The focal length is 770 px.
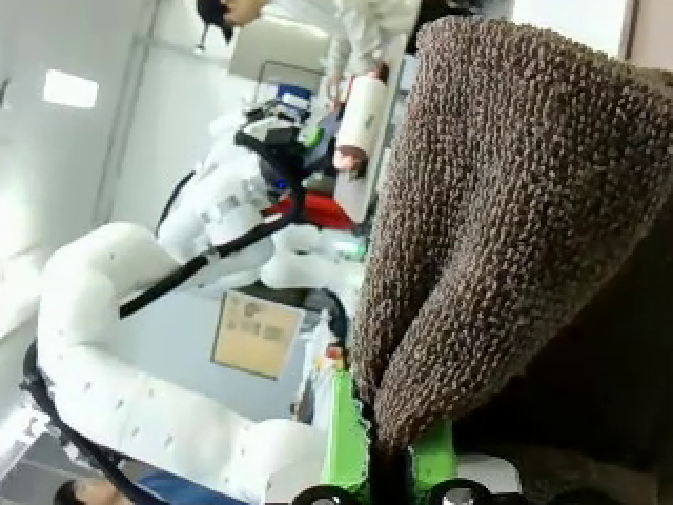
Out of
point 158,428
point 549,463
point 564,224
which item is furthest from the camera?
point 158,428

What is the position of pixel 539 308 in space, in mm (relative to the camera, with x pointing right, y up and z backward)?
(31, -9, -116)

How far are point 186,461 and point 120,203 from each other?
507.1 centimetres

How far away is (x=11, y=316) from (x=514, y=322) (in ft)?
15.077

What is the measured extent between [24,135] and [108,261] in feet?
10.345

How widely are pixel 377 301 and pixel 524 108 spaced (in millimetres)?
41

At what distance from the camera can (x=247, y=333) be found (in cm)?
326.0

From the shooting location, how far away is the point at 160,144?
576.4 cm

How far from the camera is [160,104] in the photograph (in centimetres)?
573.5

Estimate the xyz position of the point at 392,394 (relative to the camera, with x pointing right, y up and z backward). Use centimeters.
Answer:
(0.9, -2.3, -12.5)

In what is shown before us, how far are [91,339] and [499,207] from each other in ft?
3.250

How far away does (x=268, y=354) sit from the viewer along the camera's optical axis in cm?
330.8

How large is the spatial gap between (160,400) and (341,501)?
87.8 cm

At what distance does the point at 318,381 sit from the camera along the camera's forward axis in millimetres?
2831

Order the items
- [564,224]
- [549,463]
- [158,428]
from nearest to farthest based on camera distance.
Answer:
[564,224], [549,463], [158,428]

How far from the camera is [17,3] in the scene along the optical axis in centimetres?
338.8

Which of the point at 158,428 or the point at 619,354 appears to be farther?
the point at 158,428

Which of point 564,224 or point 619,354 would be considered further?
point 619,354

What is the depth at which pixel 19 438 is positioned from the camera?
4.776 m

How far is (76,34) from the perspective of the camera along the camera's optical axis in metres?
4.329

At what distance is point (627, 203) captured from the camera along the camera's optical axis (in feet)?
0.368

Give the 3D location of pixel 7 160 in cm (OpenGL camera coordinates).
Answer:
(-170.1, 46.3, -371.0)
